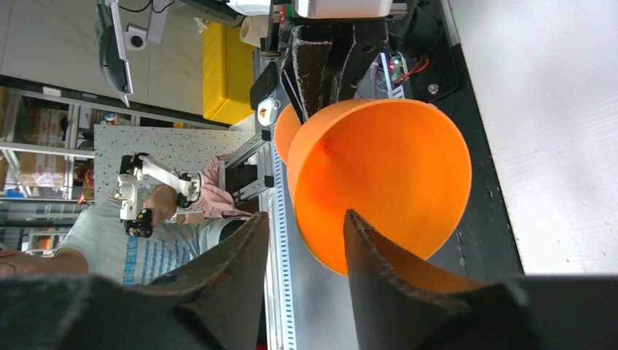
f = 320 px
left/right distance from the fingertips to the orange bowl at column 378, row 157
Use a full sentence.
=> Compared with the fingertips, the orange bowl at column 378, row 157 sits off to the side by 44 mm to the right.
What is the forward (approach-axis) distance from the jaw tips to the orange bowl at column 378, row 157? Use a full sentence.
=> Projected onto the approach axis, the distance from the fingertips to the orange bowl at column 378, row 157 comes to 54 mm.
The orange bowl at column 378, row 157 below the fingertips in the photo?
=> No.
